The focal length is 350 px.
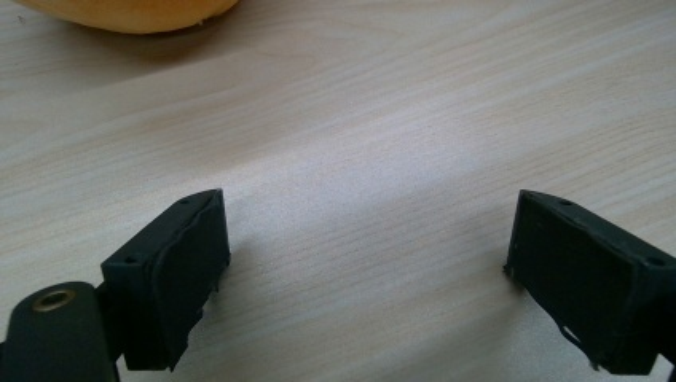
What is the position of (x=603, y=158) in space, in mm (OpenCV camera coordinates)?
(92, -11, 119)

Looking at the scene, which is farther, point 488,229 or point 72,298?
point 488,229

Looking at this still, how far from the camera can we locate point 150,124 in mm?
127

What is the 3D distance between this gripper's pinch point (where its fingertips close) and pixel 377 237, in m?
0.010

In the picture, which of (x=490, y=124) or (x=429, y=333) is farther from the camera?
(x=490, y=124)

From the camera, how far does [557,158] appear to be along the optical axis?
0.392 feet

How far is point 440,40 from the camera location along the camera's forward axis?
0.146 meters

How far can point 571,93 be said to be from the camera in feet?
0.435

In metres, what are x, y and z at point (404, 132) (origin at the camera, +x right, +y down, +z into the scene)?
(0.024, -0.021, 0.125)

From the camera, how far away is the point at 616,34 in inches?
5.79

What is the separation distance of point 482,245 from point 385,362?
0.045 metres

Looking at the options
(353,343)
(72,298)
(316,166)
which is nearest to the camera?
(72,298)

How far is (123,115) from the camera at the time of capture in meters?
0.130

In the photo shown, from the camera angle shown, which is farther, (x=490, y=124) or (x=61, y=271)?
(x=490, y=124)

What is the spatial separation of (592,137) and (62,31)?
220mm

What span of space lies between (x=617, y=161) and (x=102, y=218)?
0.569 feet

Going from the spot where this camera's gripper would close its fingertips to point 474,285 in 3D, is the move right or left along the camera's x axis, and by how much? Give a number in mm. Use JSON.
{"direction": "right", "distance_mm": 30}

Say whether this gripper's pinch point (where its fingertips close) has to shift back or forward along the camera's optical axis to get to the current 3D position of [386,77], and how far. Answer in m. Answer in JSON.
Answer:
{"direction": "forward", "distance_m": 0.023}

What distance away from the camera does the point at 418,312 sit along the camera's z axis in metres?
0.097

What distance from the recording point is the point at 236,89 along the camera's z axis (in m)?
0.134

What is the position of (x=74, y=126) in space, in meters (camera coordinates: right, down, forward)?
(-0.098, -0.024, 0.127)

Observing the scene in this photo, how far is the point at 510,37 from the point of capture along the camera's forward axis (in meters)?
0.147

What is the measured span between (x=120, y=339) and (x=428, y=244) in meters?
0.081

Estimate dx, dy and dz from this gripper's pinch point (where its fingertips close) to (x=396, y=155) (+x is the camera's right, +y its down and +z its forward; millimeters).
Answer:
(11, -20, 7)

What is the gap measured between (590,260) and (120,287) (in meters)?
0.087

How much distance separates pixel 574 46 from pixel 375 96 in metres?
0.089

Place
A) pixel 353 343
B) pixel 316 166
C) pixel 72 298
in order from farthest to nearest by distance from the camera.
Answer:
pixel 316 166, pixel 353 343, pixel 72 298
